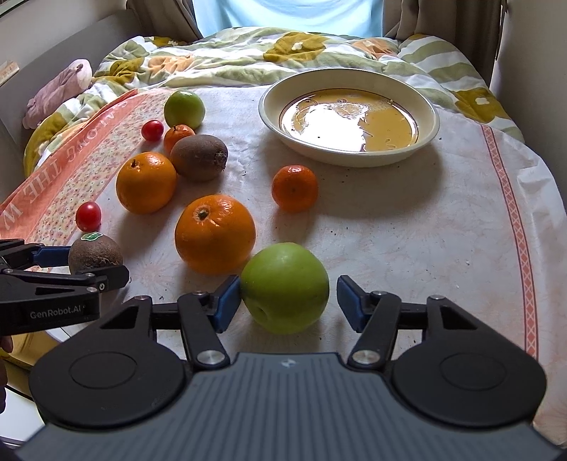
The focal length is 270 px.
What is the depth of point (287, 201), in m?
0.205
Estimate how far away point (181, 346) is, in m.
0.155
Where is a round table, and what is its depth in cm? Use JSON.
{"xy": [461, 231], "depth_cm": 19.1}
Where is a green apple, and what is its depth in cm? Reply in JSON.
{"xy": [285, 287], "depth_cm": 11.7}
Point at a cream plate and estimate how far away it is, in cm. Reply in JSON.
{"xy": [349, 115], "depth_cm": 28.9}
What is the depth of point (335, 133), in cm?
27.0
